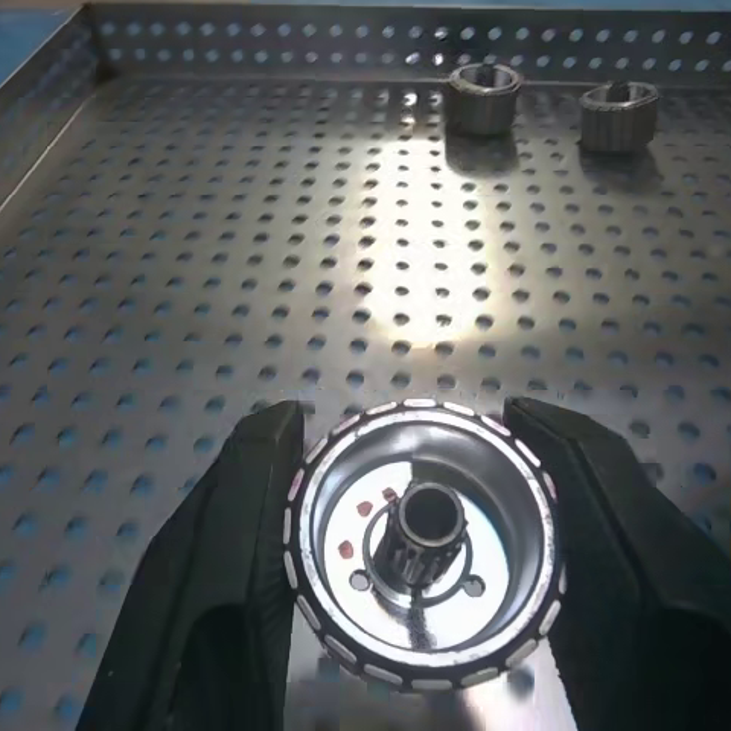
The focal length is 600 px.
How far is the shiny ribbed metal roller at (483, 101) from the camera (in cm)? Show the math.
Actual size ~ 3.7 cm
Edges: (483, 64), (483, 136)
Size in the image = 136 - 64 = 72 px
Depth = focal length * actual size / size in the image = 600 * 3.7 / 72 = 30.8 cm
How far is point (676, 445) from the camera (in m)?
0.189
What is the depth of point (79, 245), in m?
0.268
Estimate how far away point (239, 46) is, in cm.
35.2
